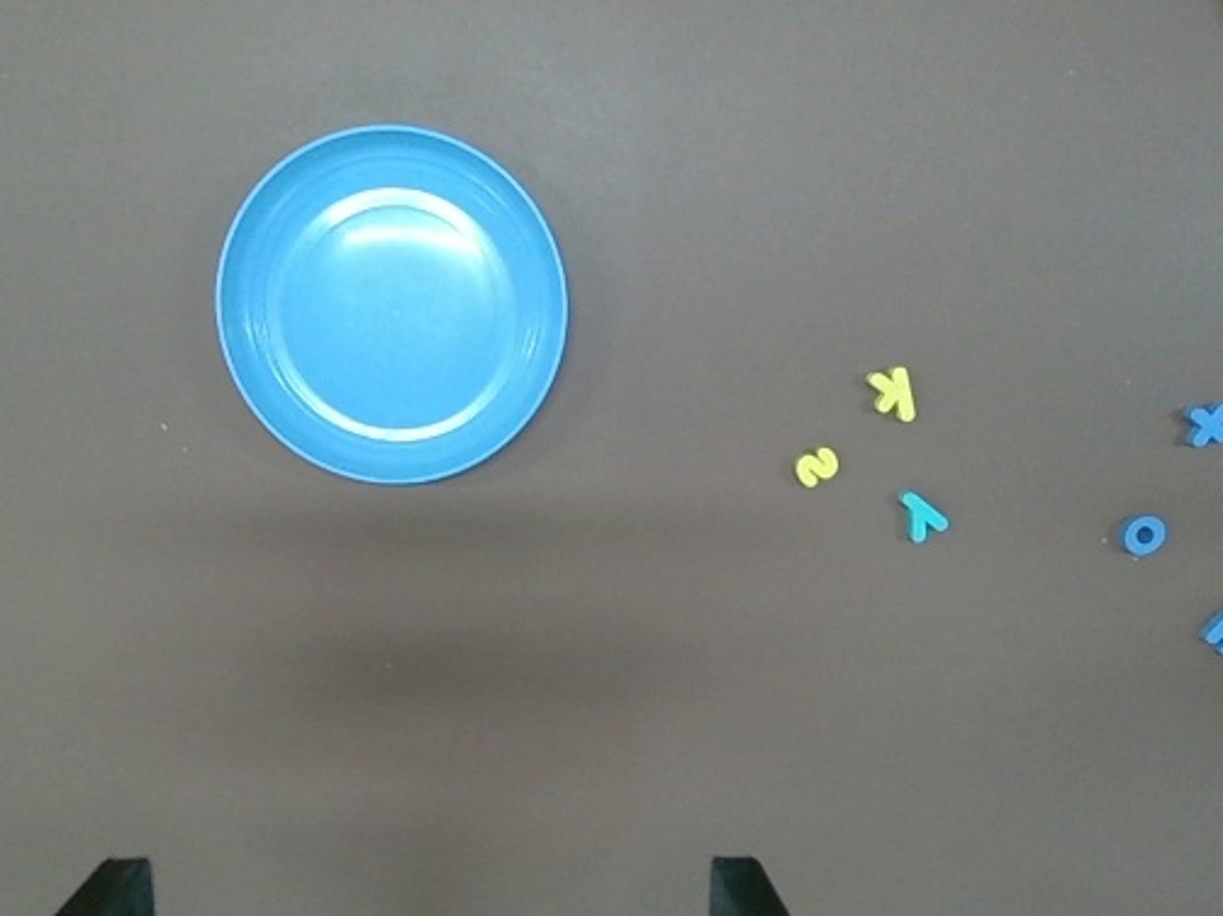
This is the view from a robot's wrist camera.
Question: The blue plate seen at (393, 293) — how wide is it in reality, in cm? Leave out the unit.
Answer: 19.7

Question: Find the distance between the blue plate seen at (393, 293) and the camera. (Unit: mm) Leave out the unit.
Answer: 549

